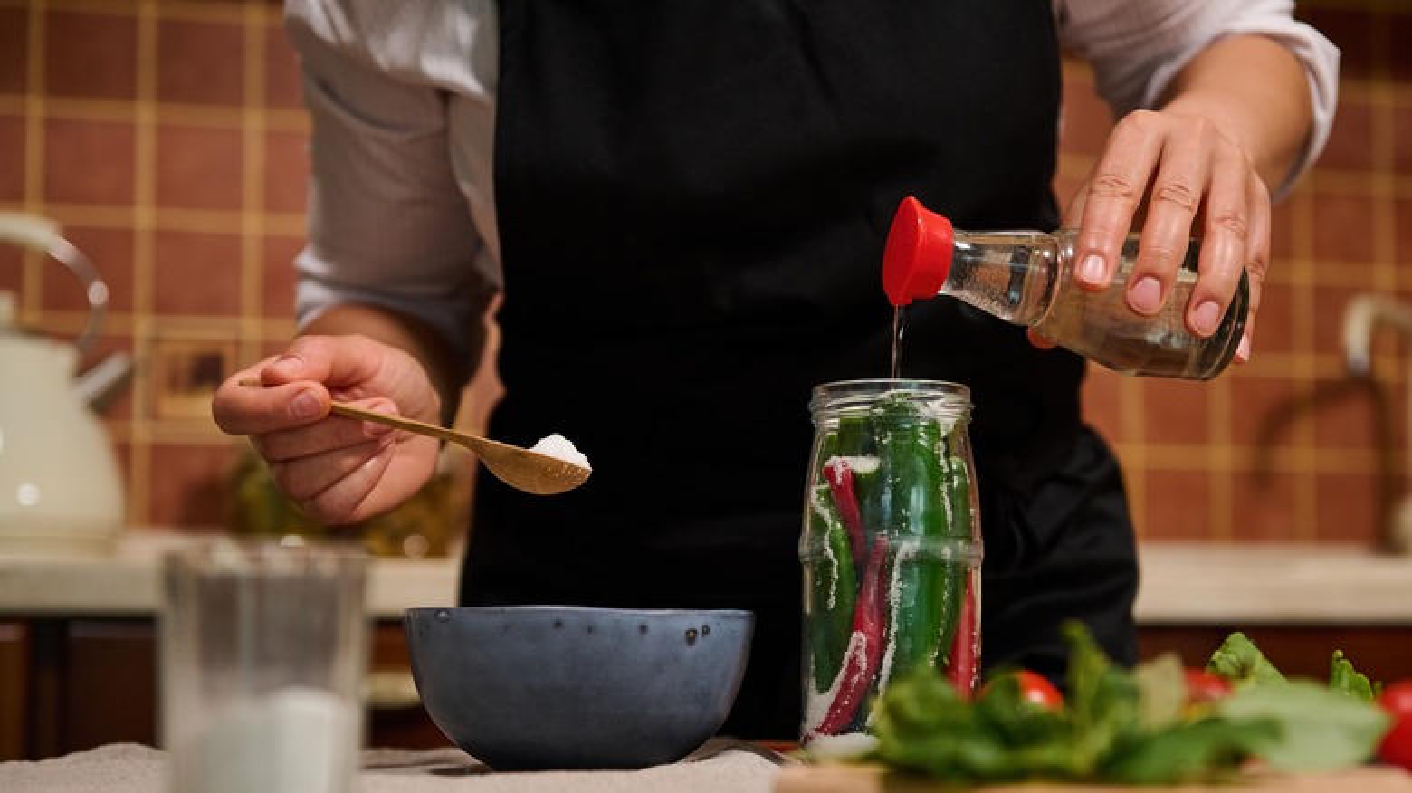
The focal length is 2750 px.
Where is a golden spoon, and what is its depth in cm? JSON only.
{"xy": [487, 449], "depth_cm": 119.4}
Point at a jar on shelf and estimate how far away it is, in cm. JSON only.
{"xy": [889, 547], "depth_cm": 106.6}
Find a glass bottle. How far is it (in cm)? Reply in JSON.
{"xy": [1054, 294], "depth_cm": 116.3}
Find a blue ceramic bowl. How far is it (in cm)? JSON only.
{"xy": [576, 683], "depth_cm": 103.1}
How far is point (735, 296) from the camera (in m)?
1.355
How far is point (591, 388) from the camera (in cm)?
141.3
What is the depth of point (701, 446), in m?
1.390
